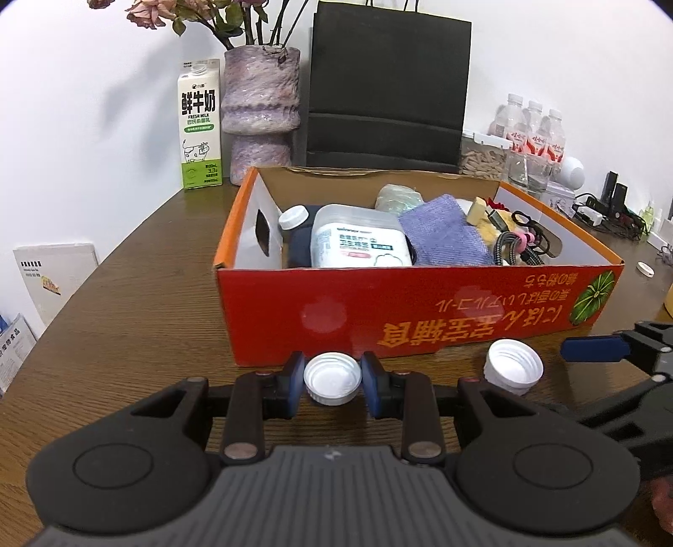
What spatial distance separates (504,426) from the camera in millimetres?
63

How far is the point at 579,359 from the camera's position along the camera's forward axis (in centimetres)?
17.5

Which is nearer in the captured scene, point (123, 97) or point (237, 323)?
point (237, 323)

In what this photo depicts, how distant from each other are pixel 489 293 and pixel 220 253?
0.511ft

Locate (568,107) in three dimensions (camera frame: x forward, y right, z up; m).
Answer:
(0.502, 0.557, 0.415)

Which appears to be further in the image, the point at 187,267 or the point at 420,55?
the point at 420,55

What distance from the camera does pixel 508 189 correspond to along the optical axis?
363mm

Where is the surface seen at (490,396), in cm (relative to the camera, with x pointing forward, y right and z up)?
(8.5, 4.9, -3.6)

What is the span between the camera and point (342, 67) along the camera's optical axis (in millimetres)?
405

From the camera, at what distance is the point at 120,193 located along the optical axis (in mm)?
591

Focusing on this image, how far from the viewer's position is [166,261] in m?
0.291

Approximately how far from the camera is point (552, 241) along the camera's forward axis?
0.945 feet

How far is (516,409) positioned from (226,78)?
1.761ft

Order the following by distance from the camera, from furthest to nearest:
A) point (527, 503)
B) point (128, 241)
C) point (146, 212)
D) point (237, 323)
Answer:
point (146, 212) > point (128, 241) > point (237, 323) > point (527, 503)

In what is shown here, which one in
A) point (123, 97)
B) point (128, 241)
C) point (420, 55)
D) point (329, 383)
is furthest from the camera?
point (123, 97)

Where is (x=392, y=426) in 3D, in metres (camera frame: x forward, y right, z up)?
(0.156, 0.032, -0.079)

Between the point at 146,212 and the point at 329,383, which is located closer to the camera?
the point at 329,383

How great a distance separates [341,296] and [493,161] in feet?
1.608

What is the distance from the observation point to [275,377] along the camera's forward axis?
0.362 feet

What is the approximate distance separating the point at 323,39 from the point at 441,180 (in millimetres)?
288

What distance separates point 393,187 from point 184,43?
20.64 inches

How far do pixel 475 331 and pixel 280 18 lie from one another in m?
0.478

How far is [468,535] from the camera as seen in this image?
0.113 feet
